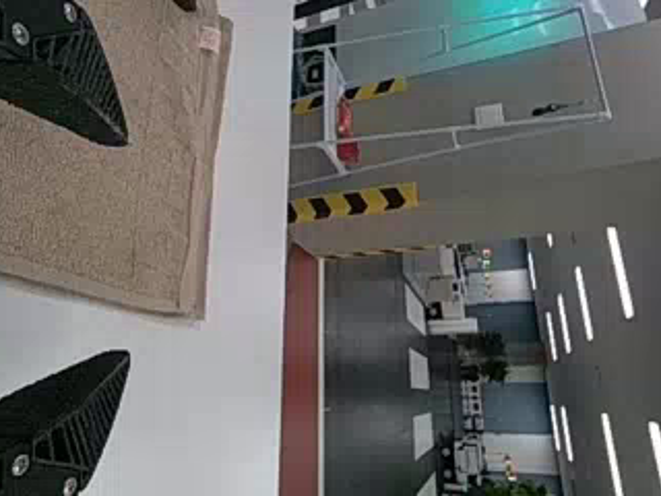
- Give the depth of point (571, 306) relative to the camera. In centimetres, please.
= 905.2
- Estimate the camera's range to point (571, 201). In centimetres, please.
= 220.6
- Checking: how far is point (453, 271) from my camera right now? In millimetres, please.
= 8461
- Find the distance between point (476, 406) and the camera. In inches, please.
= 531.8
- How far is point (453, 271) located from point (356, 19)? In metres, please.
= 6.487
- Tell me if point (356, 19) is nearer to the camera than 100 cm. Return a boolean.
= false
